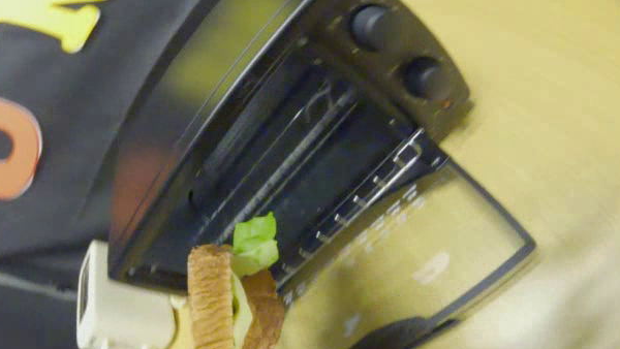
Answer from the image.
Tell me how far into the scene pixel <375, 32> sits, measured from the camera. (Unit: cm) I'd say 19.7 cm.
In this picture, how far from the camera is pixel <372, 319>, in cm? It's roughly 27.9 cm from the lens.
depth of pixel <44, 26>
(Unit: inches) It's about 17.9 in away.
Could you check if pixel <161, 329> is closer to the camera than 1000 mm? yes
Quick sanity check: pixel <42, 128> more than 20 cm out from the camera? yes
